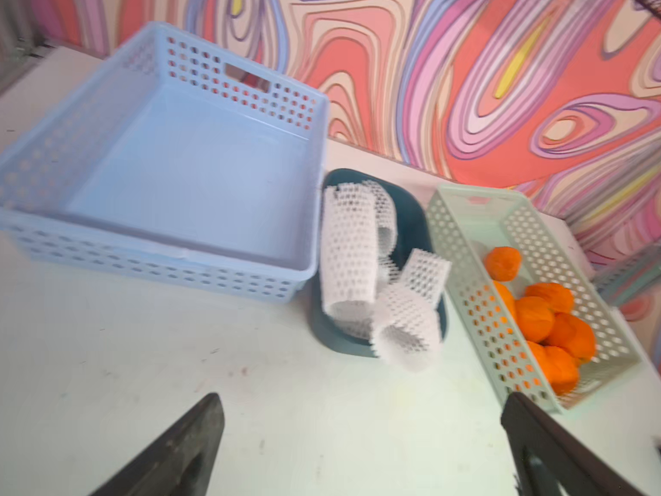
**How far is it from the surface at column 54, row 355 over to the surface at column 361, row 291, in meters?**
0.255 m

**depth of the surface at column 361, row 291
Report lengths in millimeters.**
278 mm

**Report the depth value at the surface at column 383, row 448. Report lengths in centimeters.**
29.2 cm

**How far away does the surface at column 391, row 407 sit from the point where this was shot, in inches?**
12.5 in

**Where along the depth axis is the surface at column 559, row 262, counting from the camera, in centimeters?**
49.4 cm

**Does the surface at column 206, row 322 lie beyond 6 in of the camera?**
Yes

